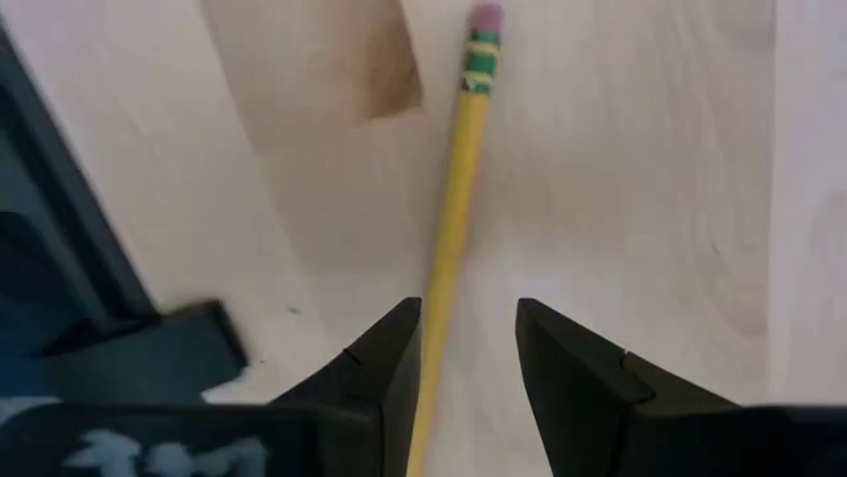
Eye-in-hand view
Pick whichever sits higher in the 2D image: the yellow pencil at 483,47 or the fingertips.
The yellow pencil at 483,47.
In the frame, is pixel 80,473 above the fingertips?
Nope.
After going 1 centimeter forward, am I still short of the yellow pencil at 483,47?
Yep.
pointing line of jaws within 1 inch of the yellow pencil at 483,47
Nope.
